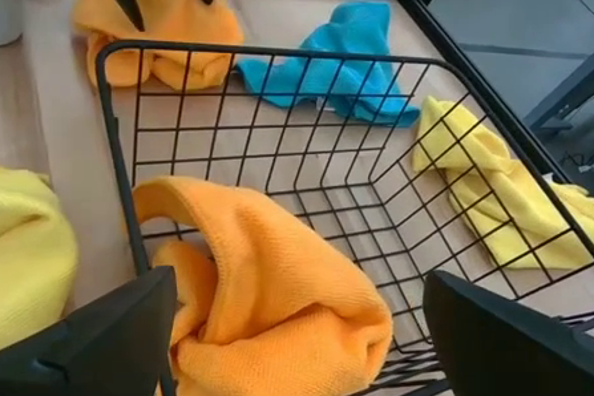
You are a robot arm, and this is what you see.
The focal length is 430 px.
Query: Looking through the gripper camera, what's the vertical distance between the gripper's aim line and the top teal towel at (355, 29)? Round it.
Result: Go 7 centimeters up.
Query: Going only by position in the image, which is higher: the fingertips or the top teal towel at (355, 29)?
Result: The top teal towel at (355, 29) is higher in the image.
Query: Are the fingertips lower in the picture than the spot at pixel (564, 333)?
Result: No.
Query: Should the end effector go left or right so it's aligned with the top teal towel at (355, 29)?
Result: Right, I think.
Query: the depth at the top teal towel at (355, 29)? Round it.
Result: Roughly 47 centimeters from the viewpoint.
